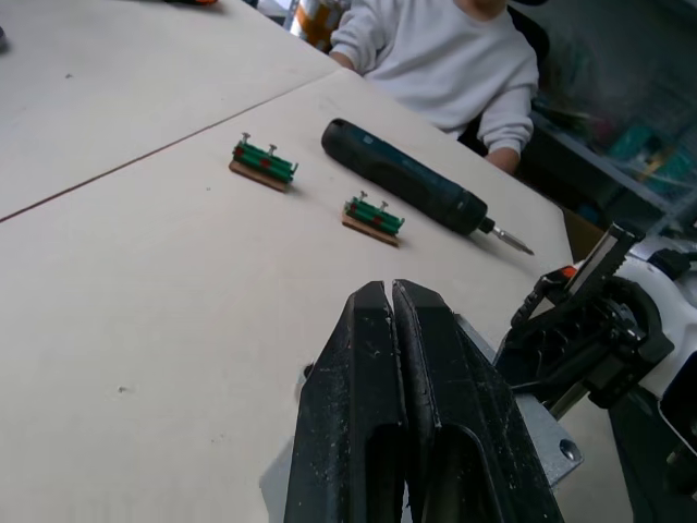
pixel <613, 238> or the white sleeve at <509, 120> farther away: The white sleeve at <509, 120>
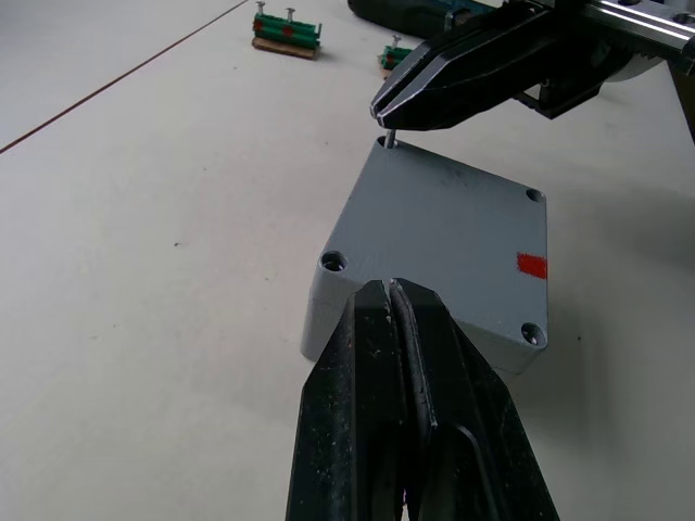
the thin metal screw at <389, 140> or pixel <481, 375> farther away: The thin metal screw at <389, 140>
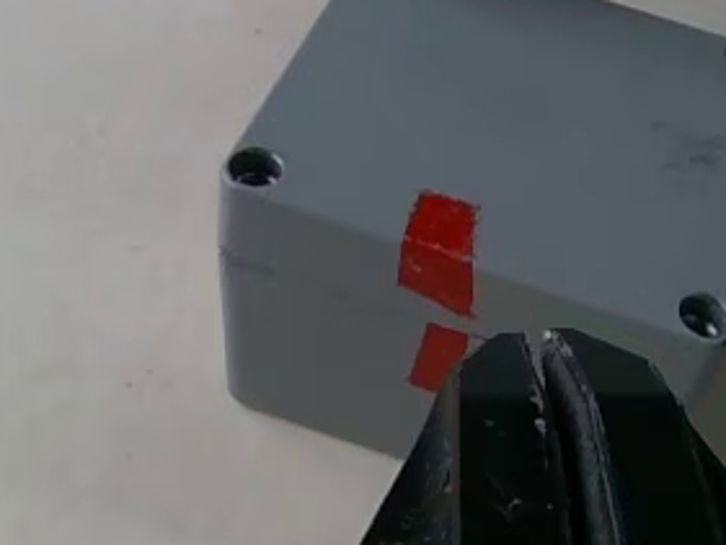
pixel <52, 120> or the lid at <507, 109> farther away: Pixel <52, 120>
